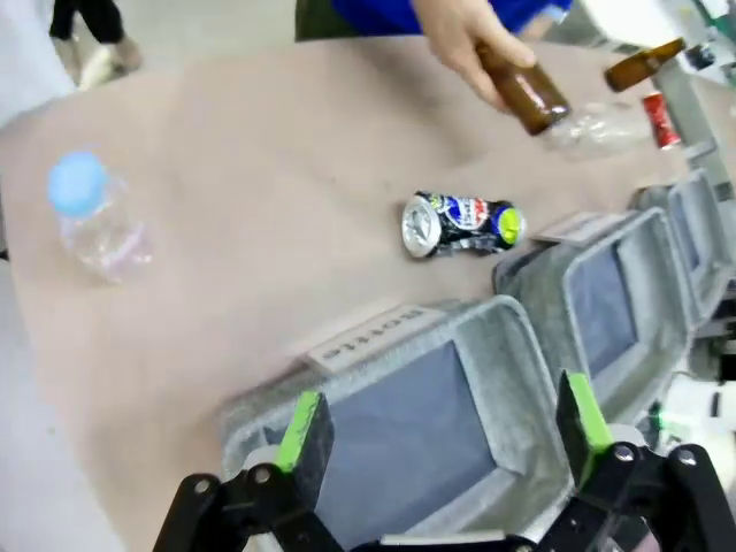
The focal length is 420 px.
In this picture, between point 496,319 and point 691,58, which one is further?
point 691,58

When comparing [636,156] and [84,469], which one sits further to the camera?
[636,156]

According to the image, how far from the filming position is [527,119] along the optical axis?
33.5 centimetres

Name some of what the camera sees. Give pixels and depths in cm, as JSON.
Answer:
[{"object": "black can", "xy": [460, 224], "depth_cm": 40.5}]

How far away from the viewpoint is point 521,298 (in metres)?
0.420

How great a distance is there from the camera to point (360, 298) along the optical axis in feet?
1.292

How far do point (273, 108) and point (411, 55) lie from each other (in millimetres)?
203

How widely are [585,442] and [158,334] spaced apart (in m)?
0.325

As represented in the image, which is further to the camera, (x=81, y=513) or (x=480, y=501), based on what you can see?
(x=81, y=513)

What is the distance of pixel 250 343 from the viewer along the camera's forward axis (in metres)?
0.349

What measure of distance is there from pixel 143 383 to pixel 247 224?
168 millimetres

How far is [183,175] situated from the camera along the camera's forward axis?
1.136ft

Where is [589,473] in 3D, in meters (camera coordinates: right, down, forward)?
(0.058, 0.050, 0.090)

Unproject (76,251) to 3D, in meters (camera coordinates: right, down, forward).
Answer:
(-0.181, -0.019, 0.214)

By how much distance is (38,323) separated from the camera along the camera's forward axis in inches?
10.93

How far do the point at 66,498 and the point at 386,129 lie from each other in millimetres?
1277

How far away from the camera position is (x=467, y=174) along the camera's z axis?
0.470 metres

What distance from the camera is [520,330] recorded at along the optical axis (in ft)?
1.192
